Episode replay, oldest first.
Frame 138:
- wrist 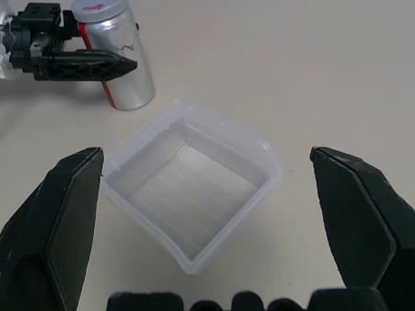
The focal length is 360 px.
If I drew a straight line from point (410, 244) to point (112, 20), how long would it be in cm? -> 30 centimetres
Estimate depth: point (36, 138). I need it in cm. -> 36 centimetres
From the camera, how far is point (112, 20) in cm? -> 31 centimetres
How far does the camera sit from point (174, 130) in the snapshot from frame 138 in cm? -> 31 centimetres
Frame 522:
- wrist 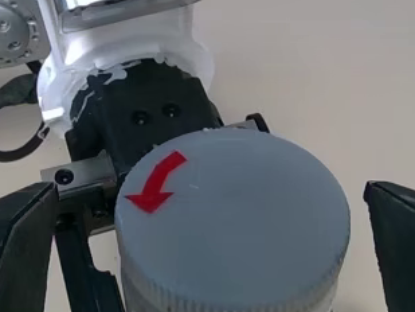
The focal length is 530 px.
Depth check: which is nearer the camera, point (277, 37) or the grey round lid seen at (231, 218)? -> The grey round lid seen at (231, 218)
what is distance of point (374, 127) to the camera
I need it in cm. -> 42 centimetres
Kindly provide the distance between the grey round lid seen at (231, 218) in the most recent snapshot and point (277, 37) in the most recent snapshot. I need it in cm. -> 42 centimetres
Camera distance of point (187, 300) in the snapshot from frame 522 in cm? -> 10 centimetres
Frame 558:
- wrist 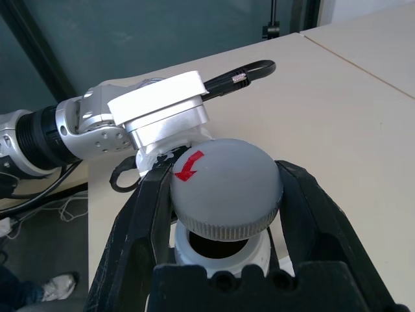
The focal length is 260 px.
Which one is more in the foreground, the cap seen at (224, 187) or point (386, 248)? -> The cap seen at (224, 187)
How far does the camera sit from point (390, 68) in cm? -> 54 centimetres
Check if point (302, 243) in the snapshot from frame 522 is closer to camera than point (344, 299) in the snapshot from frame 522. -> Yes
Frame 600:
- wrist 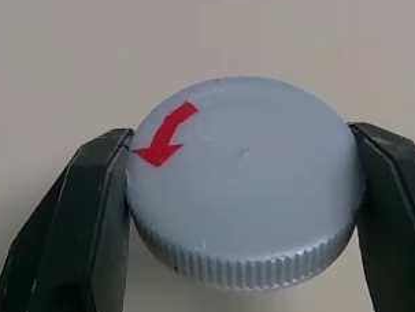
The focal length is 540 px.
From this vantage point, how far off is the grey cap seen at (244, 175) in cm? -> 11 centimetres
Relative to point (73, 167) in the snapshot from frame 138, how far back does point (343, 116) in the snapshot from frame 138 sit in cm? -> 22 centimetres
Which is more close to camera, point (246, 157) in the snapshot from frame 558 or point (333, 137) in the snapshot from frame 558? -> Point (246, 157) in the snapshot from frame 558
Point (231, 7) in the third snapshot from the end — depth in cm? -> 54 centimetres
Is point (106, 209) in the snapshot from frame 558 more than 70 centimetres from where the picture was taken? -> No
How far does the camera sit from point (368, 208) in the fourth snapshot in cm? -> 11 centimetres
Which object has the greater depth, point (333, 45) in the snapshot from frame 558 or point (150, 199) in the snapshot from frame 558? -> Point (333, 45) in the snapshot from frame 558
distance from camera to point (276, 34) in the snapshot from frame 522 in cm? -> 51 centimetres
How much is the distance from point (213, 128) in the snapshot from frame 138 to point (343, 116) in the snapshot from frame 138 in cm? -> 11 centimetres
